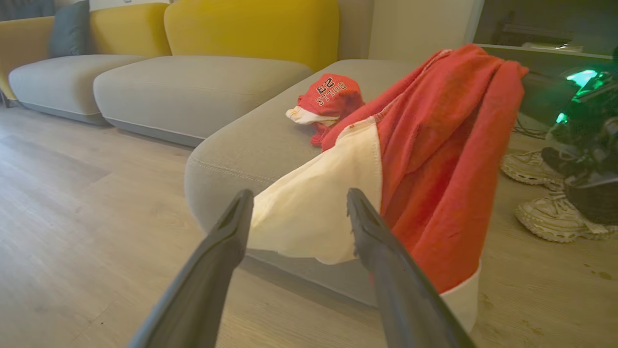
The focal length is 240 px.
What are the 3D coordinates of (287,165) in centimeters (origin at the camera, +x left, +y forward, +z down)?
(3.7, 44.8, -0.4)

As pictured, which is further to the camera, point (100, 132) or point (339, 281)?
point (100, 132)

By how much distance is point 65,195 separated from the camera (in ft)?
3.07

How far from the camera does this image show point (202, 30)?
4.757 ft

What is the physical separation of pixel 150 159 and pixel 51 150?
2.147ft

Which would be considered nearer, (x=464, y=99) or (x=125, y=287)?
(x=464, y=99)

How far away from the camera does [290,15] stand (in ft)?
3.94

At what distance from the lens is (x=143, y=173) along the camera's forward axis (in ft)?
3.45

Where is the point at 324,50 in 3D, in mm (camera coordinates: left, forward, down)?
(-97, 1269, -632)

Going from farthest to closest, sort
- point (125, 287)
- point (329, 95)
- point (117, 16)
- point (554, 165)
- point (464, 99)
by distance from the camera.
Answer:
point (117, 16), point (554, 165), point (125, 287), point (329, 95), point (464, 99)

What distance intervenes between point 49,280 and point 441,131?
3.318 ft

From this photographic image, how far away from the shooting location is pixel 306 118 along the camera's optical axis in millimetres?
472

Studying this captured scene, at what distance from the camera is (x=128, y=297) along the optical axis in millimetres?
600

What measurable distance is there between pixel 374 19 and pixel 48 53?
2.59m

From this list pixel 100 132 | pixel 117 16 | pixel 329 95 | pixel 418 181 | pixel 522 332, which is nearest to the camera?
pixel 418 181

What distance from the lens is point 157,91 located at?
1.05 metres

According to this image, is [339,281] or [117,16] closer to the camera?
[339,281]

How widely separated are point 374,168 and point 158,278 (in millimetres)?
725

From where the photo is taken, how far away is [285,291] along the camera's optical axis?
2.002ft

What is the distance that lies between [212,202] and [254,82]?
2.020 ft

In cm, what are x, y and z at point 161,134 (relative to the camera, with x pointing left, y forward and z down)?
(73.7, 119.5, -16.9)

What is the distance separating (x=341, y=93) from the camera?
424 mm

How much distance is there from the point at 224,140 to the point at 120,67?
4.112 ft
